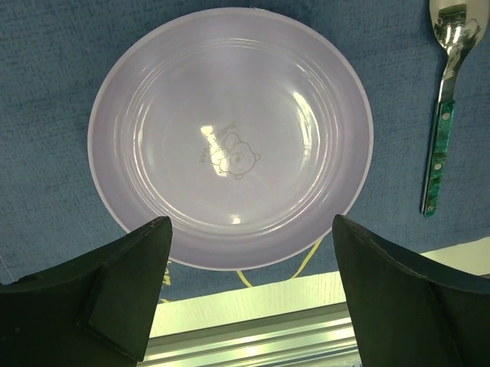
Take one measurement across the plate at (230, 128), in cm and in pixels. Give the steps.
Actual span: about 19.4 cm
Opposite edges: (88, 138), (372, 138)
Span in pixels = 372 - 88 = 284 px
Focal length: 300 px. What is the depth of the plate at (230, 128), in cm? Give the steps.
Distance from the camera = focal length * actual span / span in pixels = 300 * 19.4 / 284 = 20.5 cm
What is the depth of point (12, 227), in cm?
24.1
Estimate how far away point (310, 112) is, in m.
0.222
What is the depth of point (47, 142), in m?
0.211
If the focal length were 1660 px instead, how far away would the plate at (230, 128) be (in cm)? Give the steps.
Distance from the camera = focal length * actual span / span in pixels = 1660 * 19.4 / 284 = 113.4 cm
